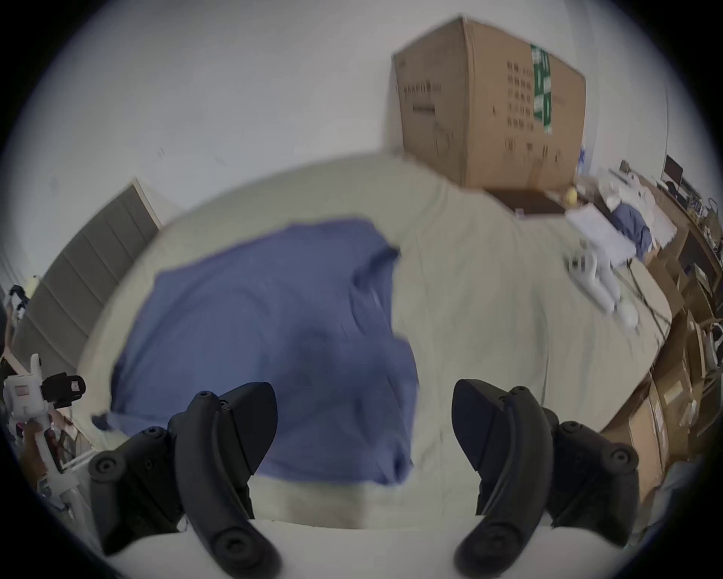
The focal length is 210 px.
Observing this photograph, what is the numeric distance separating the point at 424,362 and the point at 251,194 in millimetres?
874

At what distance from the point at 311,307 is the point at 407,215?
0.938ft

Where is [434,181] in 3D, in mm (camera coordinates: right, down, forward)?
(218, -321, 563)

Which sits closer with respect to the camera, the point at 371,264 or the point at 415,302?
the point at 415,302

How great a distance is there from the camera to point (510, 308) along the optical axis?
0.256 metres

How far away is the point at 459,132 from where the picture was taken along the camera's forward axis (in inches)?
16.92

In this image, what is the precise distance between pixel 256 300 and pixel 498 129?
691mm

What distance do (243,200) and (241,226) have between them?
271 millimetres

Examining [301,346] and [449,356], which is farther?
[301,346]

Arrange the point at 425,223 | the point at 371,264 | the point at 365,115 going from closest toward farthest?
the point at 371,264 → the point at 425,223 → the point at 365,115

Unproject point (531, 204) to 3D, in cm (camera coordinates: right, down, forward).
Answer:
(47.8, -24.0, 44.3)

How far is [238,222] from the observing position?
1.874 feet

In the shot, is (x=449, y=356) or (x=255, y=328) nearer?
(x=449, y=356)

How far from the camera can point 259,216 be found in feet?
1.855

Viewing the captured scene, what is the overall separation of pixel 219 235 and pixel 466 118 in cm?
75.1

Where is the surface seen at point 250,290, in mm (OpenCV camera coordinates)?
(-196, 1, 350)

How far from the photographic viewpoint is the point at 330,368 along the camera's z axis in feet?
0.796

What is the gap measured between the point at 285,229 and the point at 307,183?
31.9 centimetres

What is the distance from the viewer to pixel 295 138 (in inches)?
32.60

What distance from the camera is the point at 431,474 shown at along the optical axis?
15.0 cm

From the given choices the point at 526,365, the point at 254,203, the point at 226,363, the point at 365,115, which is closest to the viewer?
the point at 526,365

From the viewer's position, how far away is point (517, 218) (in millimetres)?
397

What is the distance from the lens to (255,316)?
1.016ft
